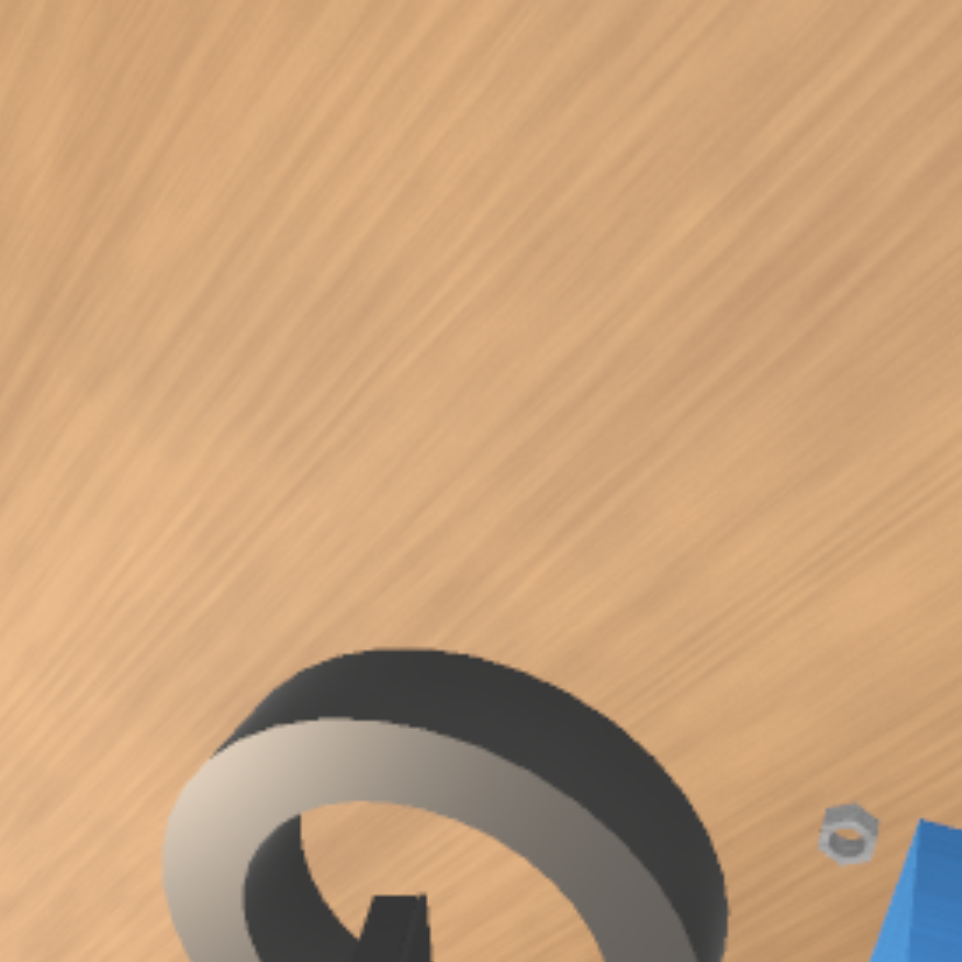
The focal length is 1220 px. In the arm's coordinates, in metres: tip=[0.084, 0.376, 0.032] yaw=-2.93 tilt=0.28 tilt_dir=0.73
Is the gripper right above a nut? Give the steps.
Nut: at (855, 823)
Where the gripper would land: (807, 654)
Offset right in the picture ≈ 0.011 m
Offset up in the picture ≈ -0.030 m
Picture right, in the arm's axes = (cos(yaw), sin(yaw)) = (cos(-2.93), sin(-2.93)) = (-0.978, -0.210)
Picture up, in the arm's axes = (-sin(yaw), cos(yaw)) = (0.210, -0.978)
Move = offset right × picture right + offset up × picture up = 0.011 × (-0.978, -0.210) + (-0.030) × (0.210, -0.978) = (-0.017, 0.027) m
Target = tip + move = (0.084, 0.376) + (-0.017, 0.027) = (0.067, 0.403) m
Length of the move = √((-0.017)² + 0.027²) = 0.032 m
Lined up (within 0.02 m)? 0.032 ≥ 0.02, so no
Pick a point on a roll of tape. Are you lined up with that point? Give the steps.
Roll of tape: at (512, 788)
Where the gripper would land: (807, 654)
Offset right in the picture ≈ -0.046 m
Offset up in the picture ≈ -0.019 m
Picture right, in the arm's axes = (cos(yaw), sin(yaw)) = (cos(-2.93), sin(-2.93)) = (-0.978, -0.210)
Picture up, in the arm's axes = (-sin(yaw), cos(yaw)) = (0.210, -0.978)
Move = offset right × picture right + offset up × picture up = -0.046 × (-0.978, -0.210) + (-0.019) × (0.210, -0.978) = (0.041, 0.028) m
Target = tip + move = (0.084, 0.376) + (0.041, 0.028) = (0.125, 0.404) m
Length of the move = √(0.041² + 0.028²) = 0.050 m
Lined up (within 0.02 m)? 0.050 ≥ 0.02, so no
